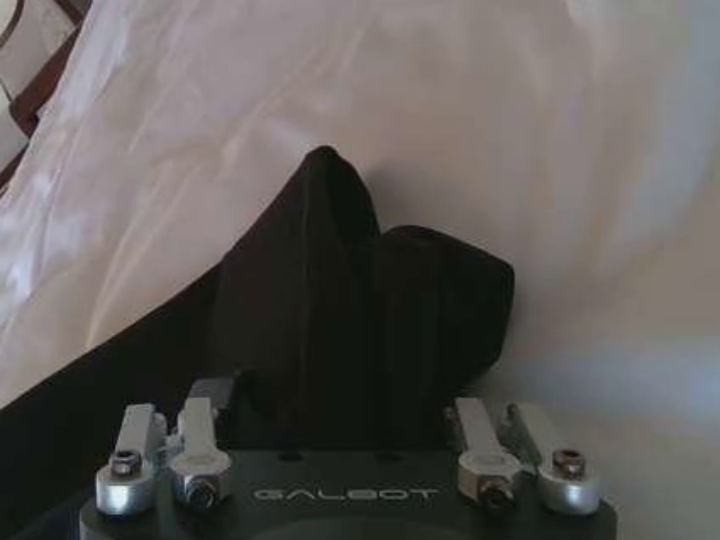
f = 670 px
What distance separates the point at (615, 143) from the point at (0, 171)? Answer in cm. 360.4 cm
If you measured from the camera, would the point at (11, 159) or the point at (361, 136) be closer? The point at (361, 136)
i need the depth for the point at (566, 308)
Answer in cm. 18.8 cm
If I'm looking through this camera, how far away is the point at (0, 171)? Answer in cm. 322.0 cm
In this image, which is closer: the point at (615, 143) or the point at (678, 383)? The point at (678, 383)
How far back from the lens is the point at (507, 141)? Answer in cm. 23.6 cm
